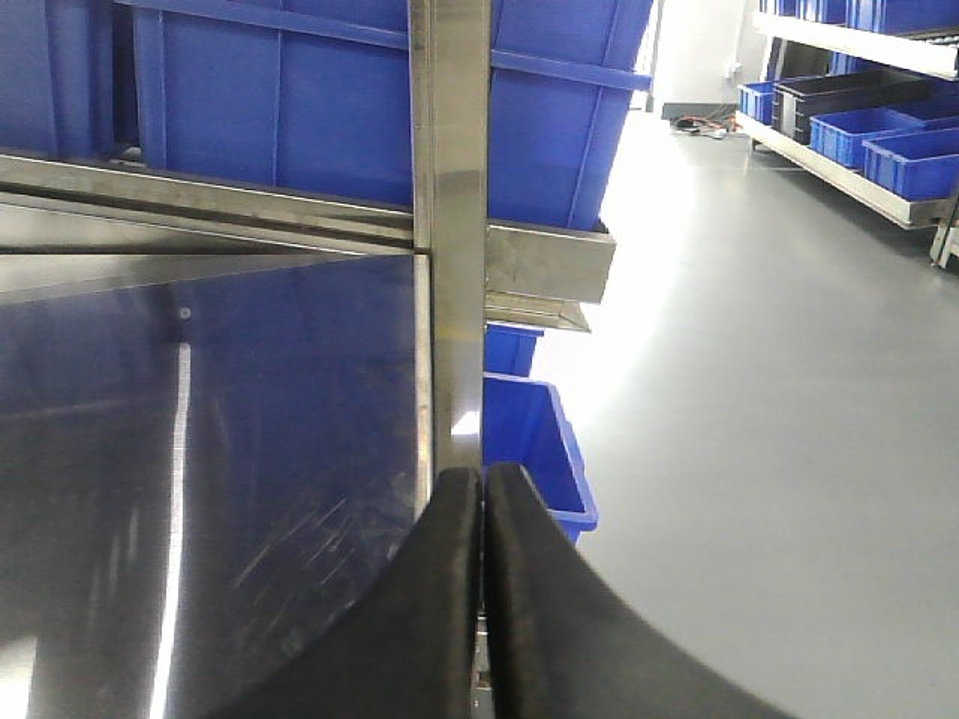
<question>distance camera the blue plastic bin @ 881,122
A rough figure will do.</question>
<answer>324 cm</answer>
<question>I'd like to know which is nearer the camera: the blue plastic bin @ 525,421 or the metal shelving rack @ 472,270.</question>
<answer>the metal shelving rack</answer>
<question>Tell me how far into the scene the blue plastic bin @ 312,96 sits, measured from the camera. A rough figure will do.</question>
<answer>69 cm</answer>
